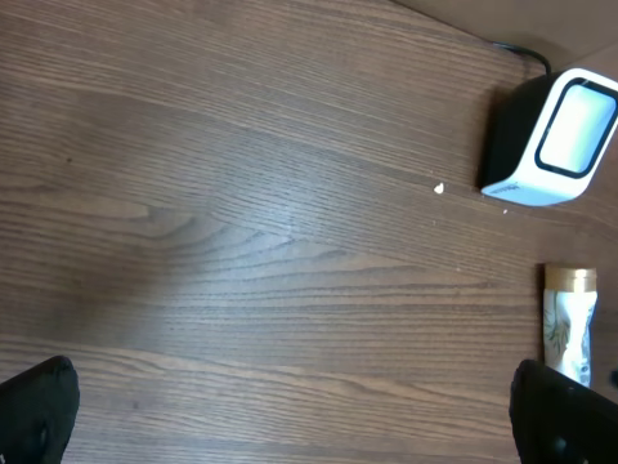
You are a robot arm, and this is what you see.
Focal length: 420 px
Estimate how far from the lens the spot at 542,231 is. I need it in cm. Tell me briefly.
The spot at 542,231 sits 49.2cm from the camera.

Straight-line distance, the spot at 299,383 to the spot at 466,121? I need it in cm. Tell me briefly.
The spot at 299,383 and the spot at 466,121 are 32.2cm apart.

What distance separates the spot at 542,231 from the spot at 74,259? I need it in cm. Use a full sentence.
A straight line from the spot at 542,231 to the spot at 74,259 would be 48.9cm long.

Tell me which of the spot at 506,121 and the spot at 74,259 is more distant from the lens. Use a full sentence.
Measured from the camera, the farther of the spot at 506,121 and the spot at 74,259 is the spot at 506,121.

